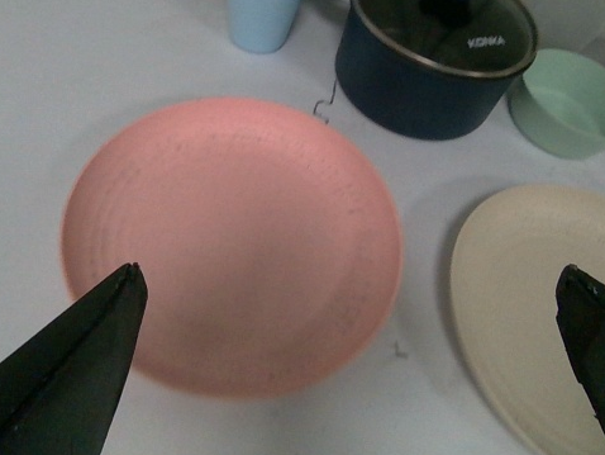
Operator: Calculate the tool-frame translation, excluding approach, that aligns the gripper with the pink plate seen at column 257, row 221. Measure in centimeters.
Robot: Left: 3.6 cm / down: 15.3 cm.
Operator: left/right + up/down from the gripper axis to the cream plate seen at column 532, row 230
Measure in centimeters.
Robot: Right: 18.4 cm / down: 18.2 cm.
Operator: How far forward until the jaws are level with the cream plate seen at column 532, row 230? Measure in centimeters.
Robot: 24.8 cm.
